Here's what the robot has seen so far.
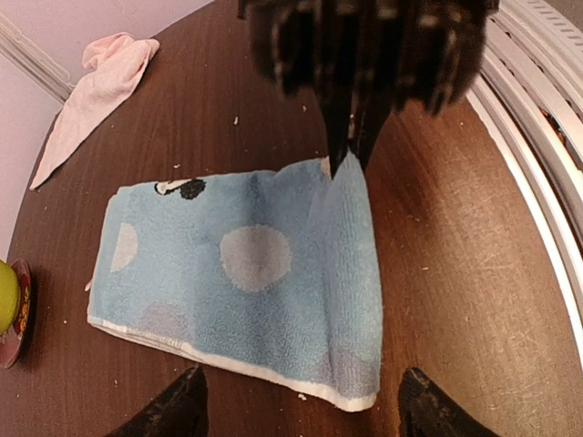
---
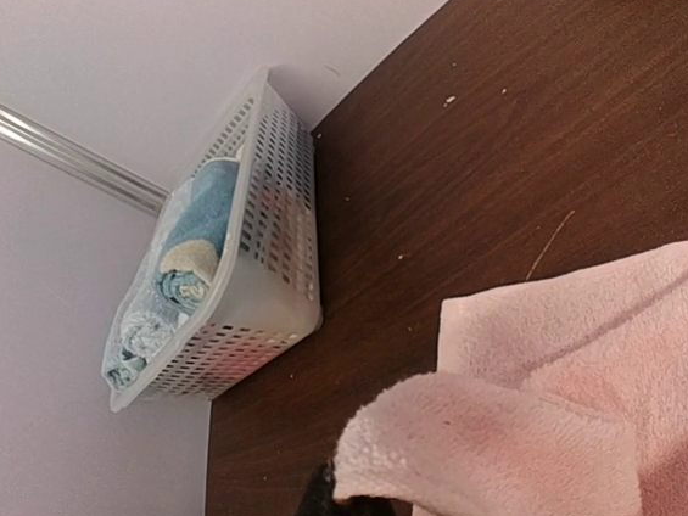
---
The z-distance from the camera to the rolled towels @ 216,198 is 11.4 inches.
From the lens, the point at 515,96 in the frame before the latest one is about 6.8 inches away.
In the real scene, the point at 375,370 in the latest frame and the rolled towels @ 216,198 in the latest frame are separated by 6.5 inches, point to point.
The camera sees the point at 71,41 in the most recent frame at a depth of 15.2 inches.
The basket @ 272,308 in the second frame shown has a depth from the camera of 10.7 inches.
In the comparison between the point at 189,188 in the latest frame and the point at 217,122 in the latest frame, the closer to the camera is the point at 189,188 in the latest frame.
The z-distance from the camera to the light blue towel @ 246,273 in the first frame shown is 7.3 inches.
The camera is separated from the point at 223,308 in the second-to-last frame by 7.2 inches.
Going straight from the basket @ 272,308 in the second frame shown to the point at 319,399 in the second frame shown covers 2.9 inches.
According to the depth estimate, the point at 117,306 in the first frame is 8.3 inches from the camera.
